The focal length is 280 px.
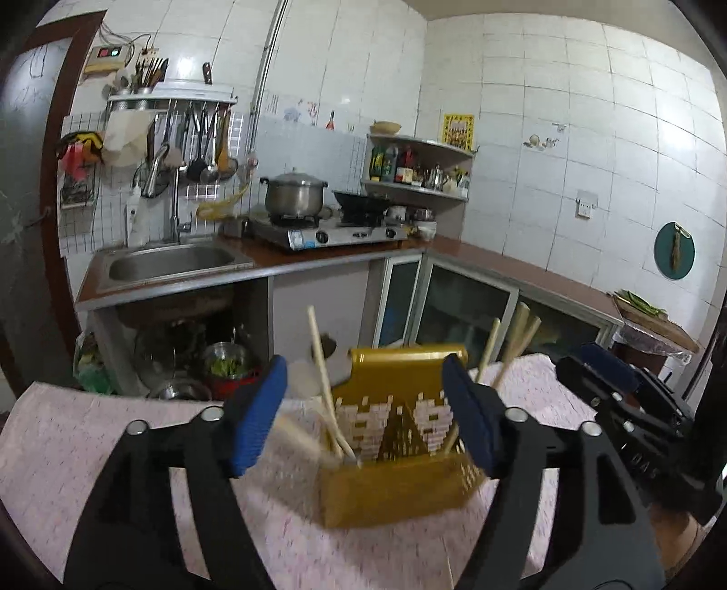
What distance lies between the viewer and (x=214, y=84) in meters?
0.887

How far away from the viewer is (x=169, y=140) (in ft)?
2.753

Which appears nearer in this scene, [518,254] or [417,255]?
[417,255]

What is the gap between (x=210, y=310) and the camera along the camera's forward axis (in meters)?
0.814

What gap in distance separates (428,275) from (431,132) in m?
1.208

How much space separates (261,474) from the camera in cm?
23.7

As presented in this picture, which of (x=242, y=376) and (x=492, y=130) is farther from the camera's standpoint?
(x=492, y=130)

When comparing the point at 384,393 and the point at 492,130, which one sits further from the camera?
the point at 492,130

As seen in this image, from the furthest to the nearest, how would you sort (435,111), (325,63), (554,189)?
(435,111) → (554,189) → (325,63)

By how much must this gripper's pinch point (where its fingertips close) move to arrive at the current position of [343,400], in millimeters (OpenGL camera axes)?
(-16, -58, -90)

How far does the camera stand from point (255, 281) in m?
0.914

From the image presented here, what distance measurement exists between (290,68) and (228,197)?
2.543 ft

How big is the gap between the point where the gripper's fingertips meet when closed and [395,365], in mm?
94

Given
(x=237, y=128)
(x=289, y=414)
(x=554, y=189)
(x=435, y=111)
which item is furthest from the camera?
(x=435, y=111)

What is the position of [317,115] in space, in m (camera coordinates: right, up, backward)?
(-0.256, 0.981, -1.354)

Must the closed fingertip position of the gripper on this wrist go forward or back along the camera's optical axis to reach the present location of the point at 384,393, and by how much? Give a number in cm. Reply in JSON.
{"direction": "forward", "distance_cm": 9.5}

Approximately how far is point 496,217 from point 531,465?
1924 mm

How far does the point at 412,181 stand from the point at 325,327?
1103 millimetres

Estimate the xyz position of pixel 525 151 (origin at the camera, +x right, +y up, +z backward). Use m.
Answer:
(1.056, 0.895, -1.446)

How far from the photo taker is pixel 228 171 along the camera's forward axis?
1066mm

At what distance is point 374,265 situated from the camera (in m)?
1.311

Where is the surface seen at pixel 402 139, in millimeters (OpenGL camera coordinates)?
(251, 954, -1592)

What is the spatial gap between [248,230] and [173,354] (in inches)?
25.49

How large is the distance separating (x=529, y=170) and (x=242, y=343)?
6.281 feet

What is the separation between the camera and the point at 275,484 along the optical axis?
0.230 meters

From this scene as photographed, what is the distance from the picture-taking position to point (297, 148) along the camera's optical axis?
53.32 inches

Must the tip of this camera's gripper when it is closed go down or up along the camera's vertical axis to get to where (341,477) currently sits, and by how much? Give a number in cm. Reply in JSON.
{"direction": "down", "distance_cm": 8.6}
